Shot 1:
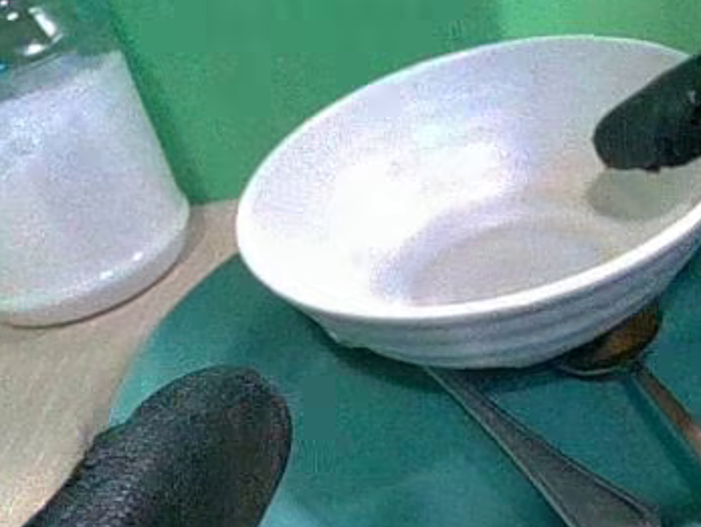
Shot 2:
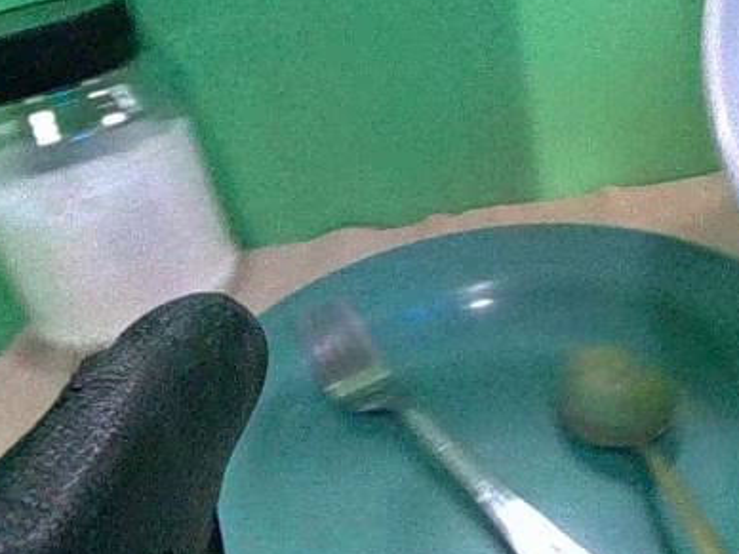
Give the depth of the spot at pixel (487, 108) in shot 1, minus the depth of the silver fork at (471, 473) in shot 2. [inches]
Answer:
2.8 in
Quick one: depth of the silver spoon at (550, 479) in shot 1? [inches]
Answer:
8.2 in
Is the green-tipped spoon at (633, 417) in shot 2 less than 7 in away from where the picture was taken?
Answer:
no
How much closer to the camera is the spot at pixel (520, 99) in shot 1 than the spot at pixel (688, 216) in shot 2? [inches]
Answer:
2.1 in
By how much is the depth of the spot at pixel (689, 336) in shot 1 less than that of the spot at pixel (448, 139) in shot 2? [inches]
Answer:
6.3 in
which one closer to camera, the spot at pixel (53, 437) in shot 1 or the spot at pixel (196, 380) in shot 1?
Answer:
the spot at pixel (196, 380) in shot 1
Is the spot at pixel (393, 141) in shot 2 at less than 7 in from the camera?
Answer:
no
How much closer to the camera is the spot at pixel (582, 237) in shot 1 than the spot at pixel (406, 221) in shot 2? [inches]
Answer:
5.6 in
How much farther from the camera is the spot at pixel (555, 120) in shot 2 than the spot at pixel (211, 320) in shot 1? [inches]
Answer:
4.0 in
